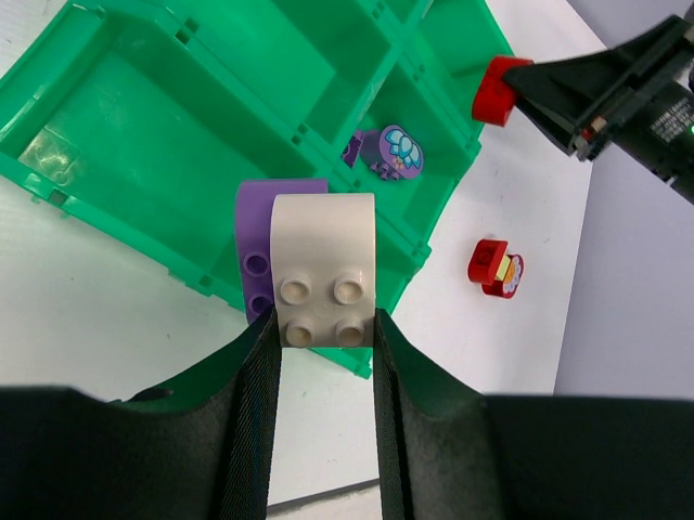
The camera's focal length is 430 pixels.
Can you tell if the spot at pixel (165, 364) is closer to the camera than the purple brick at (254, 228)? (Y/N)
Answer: N
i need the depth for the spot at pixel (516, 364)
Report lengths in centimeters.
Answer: I'd say 66.2 centimeters.
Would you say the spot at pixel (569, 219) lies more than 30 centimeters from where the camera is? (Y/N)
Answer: Y
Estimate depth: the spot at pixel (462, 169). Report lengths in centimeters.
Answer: Around 43.2 centimeters.
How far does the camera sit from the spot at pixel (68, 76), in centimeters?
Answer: It's roughly 24.5 centimeters from the lens.
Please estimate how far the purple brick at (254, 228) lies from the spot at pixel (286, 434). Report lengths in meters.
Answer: Somewhere around 0.328 meters.
